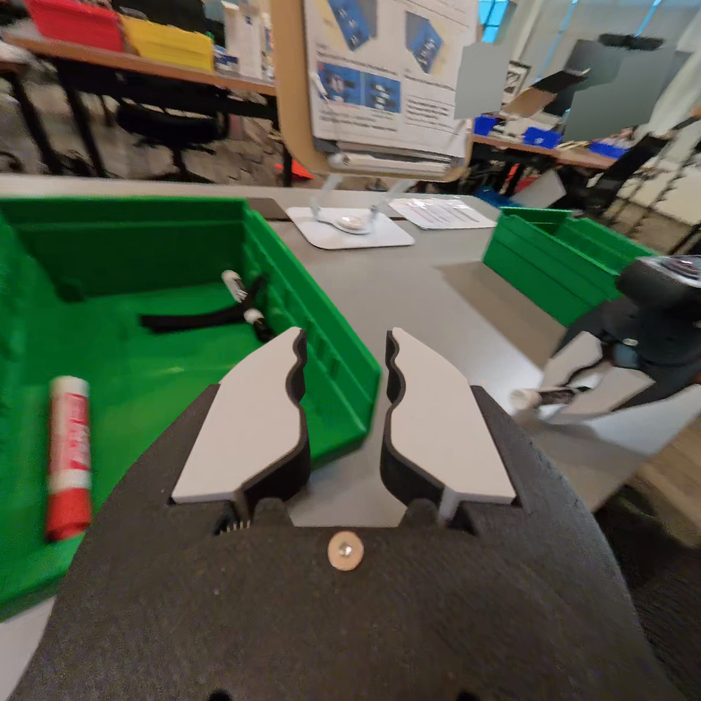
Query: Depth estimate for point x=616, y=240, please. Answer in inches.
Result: 21.7 inches.
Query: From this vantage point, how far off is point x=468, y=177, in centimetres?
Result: 295.5 centimetres.
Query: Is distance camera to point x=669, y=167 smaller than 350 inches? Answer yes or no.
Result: Yes.
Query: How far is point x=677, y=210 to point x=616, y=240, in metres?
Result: 5.776 metres.
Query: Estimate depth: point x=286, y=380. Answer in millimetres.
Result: 94 millimetres.
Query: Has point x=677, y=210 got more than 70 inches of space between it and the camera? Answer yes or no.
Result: Yes.
